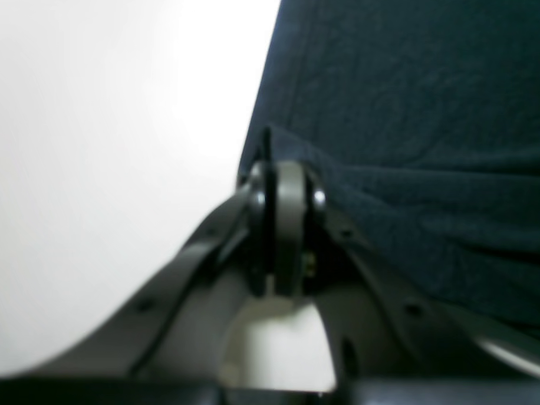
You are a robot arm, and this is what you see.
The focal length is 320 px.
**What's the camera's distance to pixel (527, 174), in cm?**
18.4 centimetres

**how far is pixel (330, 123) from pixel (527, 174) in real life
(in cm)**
12.3 centimetres

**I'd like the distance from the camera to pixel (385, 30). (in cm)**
18.1 centimetres

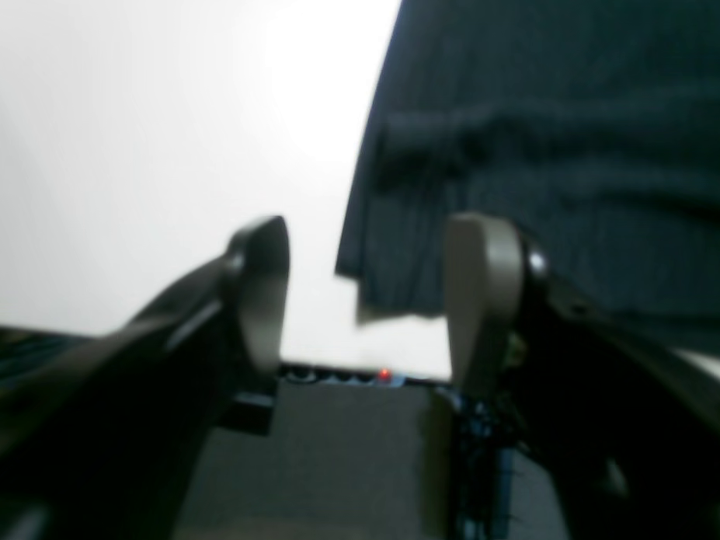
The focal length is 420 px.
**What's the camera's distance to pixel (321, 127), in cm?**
17.3 centimetres

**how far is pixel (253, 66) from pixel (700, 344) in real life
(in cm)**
21.7 centimetres

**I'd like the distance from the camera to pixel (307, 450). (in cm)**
90.2 centimetres

